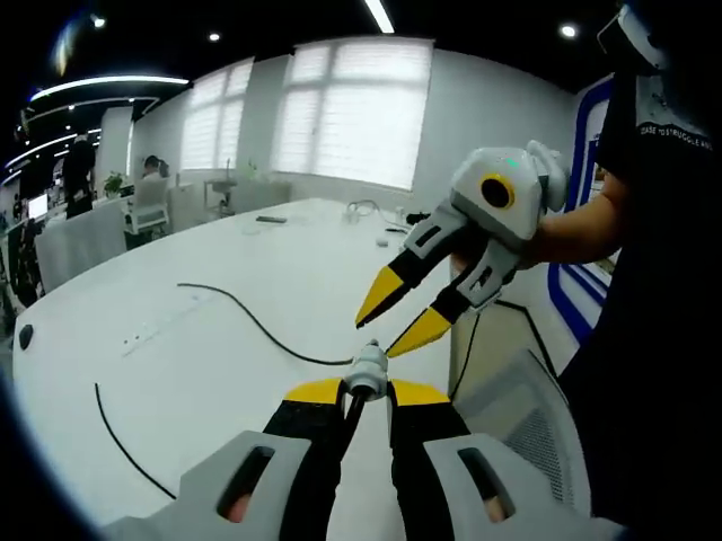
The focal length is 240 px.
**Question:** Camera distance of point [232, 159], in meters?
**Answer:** 2.891 m

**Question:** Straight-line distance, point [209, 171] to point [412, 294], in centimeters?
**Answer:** 404.2 cm

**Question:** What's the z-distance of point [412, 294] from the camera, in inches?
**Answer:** 27.7 in

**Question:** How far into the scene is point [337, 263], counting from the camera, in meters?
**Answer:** 0.831 m

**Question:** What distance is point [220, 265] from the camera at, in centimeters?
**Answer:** 67.7 cm

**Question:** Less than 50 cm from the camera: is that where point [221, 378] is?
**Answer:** yes

